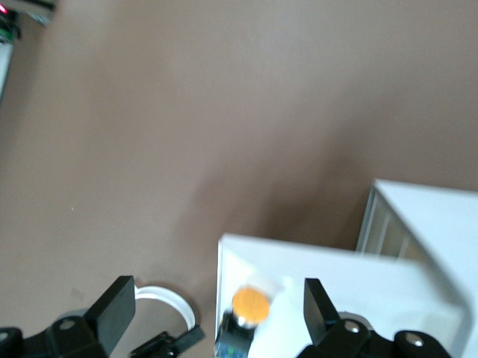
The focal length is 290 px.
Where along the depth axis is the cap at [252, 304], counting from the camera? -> 29.0 centimetres
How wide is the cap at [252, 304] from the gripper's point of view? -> 3.8 centimetres
